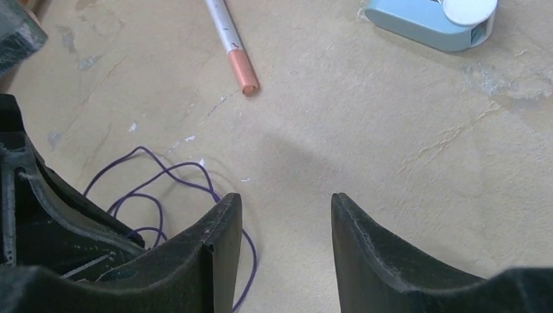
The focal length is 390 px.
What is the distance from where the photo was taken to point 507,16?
215 millimetres

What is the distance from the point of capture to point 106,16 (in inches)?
13.57

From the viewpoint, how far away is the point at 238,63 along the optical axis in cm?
26.7

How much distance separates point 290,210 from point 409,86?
4.03 inches

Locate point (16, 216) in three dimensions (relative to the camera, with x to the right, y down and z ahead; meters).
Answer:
(-0.111, 0.026, 0.169)

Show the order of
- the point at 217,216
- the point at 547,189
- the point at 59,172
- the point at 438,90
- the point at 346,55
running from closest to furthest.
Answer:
the point at 217,216 → the point at 547,189 → the point at 438,90 → the point at 346,55 → the point at 59,172

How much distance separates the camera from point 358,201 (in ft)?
0.74

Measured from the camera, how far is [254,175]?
0.25 m

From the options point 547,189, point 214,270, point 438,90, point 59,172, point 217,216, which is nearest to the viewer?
point 214,270

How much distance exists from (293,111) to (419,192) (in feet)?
0.30

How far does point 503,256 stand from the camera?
0.624 feet

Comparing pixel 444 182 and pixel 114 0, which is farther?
pixel 114 0

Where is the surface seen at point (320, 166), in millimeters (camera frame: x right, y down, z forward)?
(27, 6, 239)

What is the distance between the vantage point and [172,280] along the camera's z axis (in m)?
0.07

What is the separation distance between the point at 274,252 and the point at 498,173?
0.434 ft

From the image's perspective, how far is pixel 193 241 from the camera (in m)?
0.10

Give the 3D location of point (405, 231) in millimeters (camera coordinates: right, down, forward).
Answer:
(71, 41, 211)

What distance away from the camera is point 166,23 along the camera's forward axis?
315 mm

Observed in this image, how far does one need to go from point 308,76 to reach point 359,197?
0.282 ft

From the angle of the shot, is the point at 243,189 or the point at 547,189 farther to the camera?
the point at 243,189

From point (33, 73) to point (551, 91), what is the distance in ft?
1.33

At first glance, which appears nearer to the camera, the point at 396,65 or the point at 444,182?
the point at 444,182

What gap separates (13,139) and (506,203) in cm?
22.8
